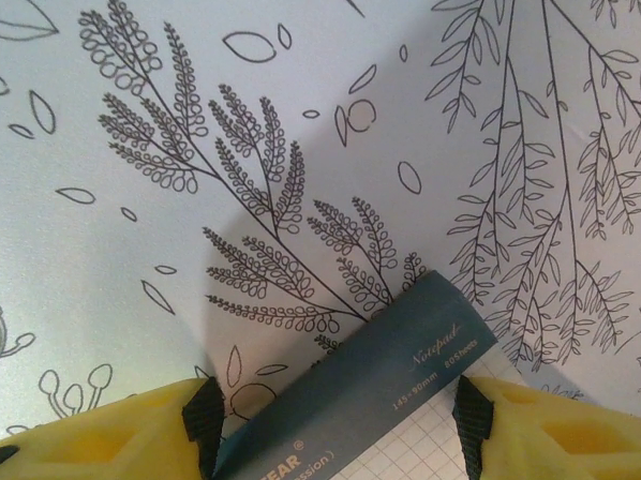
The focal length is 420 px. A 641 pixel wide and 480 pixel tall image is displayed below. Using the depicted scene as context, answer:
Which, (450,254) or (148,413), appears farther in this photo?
(450,254)

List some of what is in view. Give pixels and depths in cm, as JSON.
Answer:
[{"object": "teal binding strip", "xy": [361, 378], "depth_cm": 8.6}]

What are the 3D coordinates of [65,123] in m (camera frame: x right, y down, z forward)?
(-0.043, -0.020, 0.072)

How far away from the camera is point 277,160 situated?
0.081m

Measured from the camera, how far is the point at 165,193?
0.078m

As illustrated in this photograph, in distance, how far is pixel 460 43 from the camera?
0.264 ft

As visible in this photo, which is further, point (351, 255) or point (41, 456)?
point (351, 255)

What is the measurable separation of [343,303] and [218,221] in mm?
33

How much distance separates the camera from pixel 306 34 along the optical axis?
0.245ft

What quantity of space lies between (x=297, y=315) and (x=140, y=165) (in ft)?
0.142

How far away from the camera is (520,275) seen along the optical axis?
0.330 ft

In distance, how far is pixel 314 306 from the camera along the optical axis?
0.092 m

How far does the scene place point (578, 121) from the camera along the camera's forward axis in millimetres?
91

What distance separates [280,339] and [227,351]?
0.038 feet

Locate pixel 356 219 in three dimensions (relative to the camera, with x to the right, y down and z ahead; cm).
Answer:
(0.8, -0.4, 8.7)

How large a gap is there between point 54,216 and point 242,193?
3.4 cm

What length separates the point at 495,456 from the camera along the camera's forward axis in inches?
2.88
